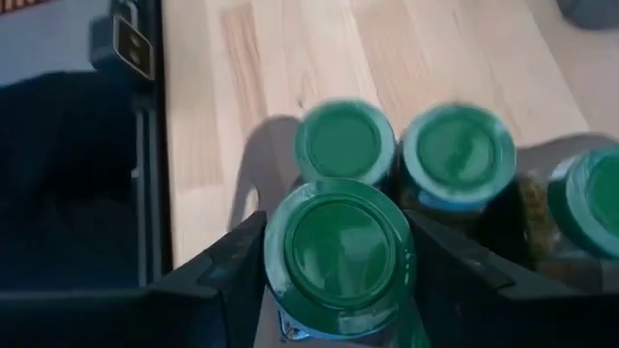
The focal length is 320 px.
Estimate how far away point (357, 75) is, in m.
0.273
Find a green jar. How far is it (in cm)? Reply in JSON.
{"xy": [456, 164], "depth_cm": 13.1}
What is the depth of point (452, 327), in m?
0.076
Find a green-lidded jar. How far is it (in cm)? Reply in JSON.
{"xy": [340, 261], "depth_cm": 8.1}
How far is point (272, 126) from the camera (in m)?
0.272
